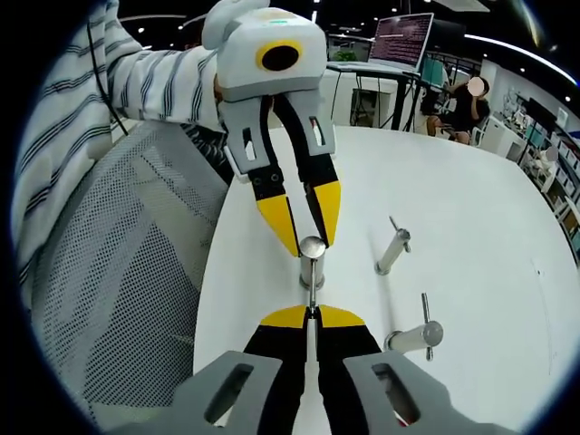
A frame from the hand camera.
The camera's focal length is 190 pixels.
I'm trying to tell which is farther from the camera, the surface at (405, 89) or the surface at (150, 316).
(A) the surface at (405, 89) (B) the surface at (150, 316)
(A)

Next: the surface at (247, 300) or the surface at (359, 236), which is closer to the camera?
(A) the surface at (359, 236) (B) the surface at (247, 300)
(B)

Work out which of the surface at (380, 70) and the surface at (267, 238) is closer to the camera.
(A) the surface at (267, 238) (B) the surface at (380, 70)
(A)

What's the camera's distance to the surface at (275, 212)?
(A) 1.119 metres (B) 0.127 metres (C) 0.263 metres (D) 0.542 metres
(B)

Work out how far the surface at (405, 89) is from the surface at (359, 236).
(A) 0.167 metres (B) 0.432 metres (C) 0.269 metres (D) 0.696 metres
(D)

